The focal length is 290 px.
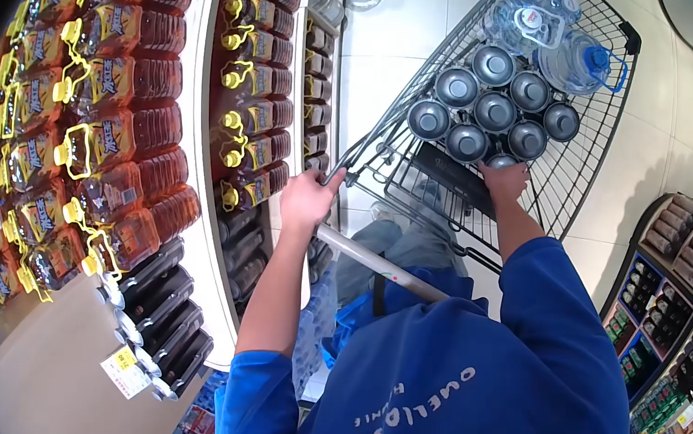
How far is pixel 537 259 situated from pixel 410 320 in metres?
0.192

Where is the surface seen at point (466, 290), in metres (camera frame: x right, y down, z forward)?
(0.247, 0.152, 0.539)

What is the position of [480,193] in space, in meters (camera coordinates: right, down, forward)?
(0.325, -0.062, 0.638)

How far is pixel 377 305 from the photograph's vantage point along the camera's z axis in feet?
1.762

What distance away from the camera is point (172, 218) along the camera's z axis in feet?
1.606

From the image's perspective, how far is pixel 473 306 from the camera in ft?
1.392

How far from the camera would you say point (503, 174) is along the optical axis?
0.575 metres

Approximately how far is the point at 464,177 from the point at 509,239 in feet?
0.880

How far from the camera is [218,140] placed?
0.882 m

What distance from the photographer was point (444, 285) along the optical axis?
21.15 inches

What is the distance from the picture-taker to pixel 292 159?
932 millimetres

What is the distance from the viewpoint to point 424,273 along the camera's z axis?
0.563m

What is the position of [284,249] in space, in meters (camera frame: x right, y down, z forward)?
(-0.094, 0.047, 0.415)

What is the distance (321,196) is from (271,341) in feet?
0.756

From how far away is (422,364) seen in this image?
271 millimetres
